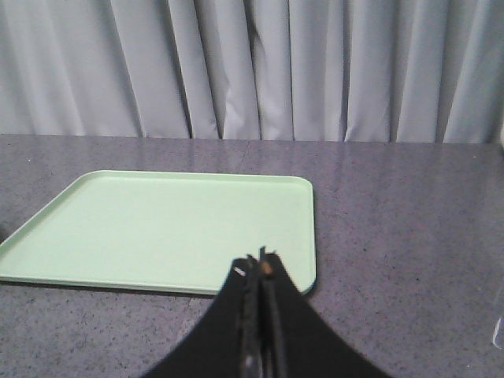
Operator: Ignoring left-right and up-down, how far ahead of the fingers along the gripper's pointing direction is the tray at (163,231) in cm? No need to be exact. Digits only.
Robot: 34
Operator: What is the lateral distance, with direction, from the gripper tips to the tray in cm? No need to be exact.
Robot: 11 left
